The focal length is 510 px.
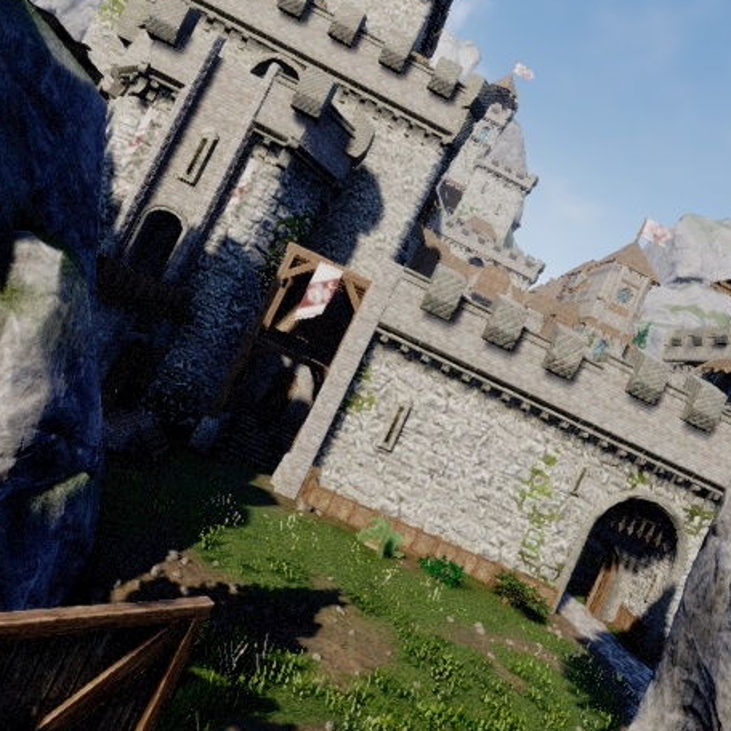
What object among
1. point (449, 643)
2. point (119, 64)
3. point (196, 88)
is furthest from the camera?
point (119, 64)

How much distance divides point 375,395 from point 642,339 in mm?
62119

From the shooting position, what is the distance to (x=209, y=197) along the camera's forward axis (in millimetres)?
23045

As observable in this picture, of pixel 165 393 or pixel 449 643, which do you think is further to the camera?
pixel 165 393

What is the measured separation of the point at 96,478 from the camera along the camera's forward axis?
11.0 m

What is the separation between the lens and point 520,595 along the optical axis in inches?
829

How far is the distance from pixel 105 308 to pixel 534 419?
1750cm

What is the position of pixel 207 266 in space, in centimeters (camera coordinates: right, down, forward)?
(-717, -457, 2370)

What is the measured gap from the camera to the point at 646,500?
23.1 metres

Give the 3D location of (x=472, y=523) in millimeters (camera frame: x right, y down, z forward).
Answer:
(4767, 6938, 22766)

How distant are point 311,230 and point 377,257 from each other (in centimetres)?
386

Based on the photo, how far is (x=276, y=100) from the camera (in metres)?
23.3

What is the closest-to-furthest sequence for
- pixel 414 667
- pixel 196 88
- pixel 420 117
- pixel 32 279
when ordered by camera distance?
1. pixel 32 279
2. pixel 414 667
3. pixel 196 88
4. pixel 420 117

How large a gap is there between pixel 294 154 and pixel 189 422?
44.4ft

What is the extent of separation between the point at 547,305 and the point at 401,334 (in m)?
55.1

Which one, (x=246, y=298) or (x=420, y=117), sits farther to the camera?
(x=420, y=117)

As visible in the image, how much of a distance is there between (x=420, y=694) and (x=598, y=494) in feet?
47.7

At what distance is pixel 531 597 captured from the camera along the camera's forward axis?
2282 cm

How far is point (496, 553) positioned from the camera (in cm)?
2287

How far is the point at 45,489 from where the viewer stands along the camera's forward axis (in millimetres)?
9231

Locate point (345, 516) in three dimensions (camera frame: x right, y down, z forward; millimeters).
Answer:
(-800, 6402, 22174)

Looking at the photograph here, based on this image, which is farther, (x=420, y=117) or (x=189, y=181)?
(x=420, y=117)

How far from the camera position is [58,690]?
16.5ft
